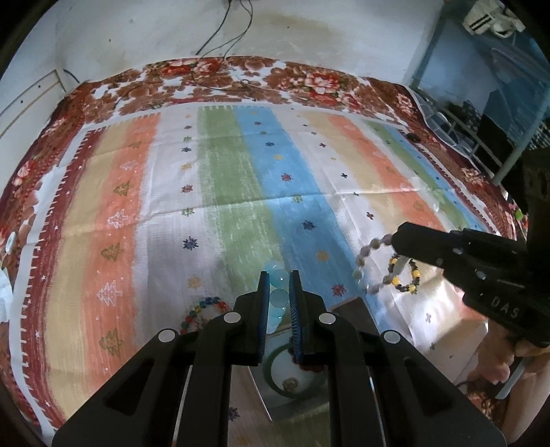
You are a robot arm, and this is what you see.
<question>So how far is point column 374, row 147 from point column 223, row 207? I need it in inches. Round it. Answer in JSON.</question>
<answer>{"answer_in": 21}</answer>
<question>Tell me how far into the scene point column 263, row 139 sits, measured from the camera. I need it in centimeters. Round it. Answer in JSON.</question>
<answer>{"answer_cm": 49}</answer>
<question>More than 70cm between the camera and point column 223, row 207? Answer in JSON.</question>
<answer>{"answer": false}</answer>
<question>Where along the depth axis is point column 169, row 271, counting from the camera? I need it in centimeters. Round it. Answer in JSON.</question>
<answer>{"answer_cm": 26}</answer>
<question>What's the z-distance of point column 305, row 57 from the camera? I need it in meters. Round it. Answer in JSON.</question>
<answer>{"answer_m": 0.85}</answer>
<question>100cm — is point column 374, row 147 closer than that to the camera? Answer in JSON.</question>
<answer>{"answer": true}</answer>
